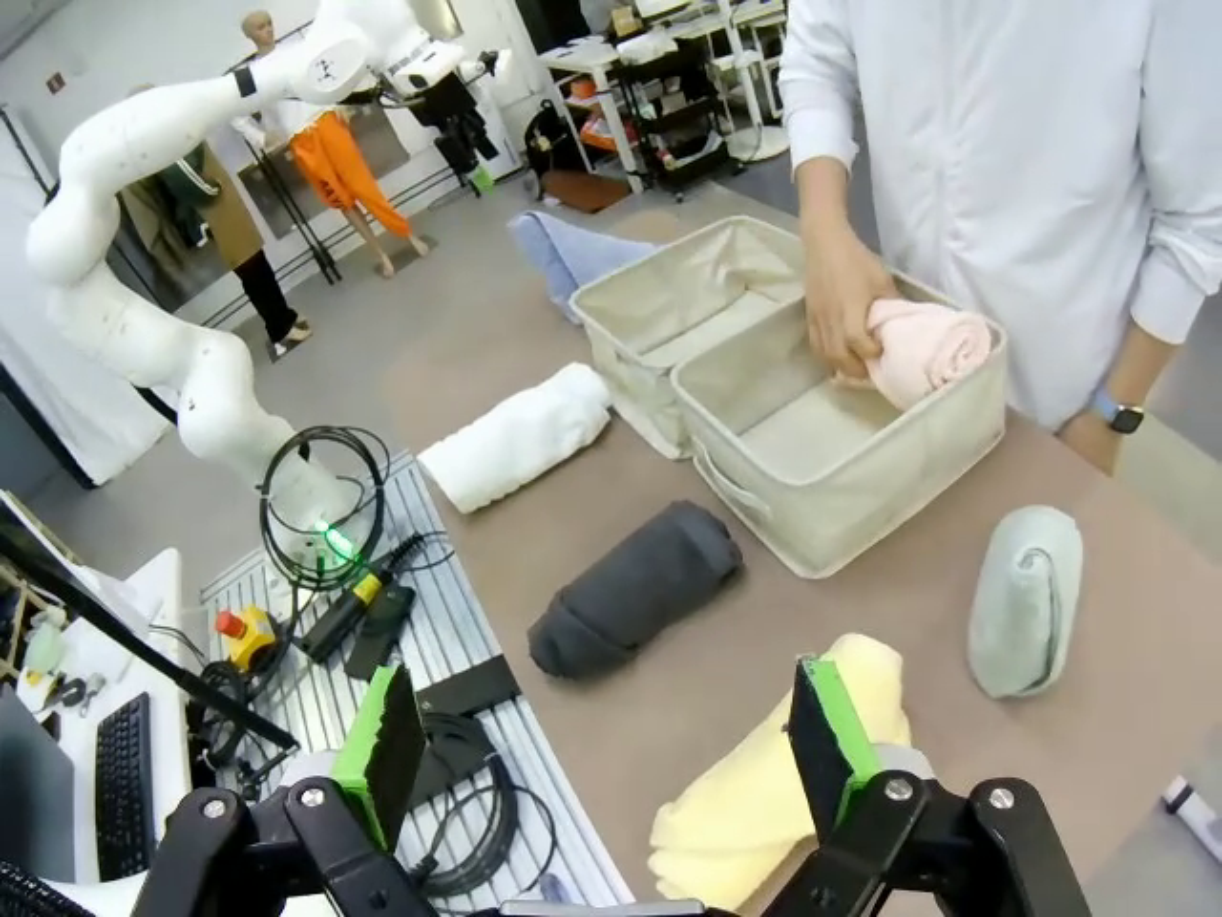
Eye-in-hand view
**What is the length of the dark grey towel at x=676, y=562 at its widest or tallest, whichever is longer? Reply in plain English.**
It measures roughly 21.3 centimetres.

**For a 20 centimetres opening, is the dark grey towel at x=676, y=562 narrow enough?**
yep

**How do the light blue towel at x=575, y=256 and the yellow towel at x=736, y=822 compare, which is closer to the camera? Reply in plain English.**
That's the yellow towel.

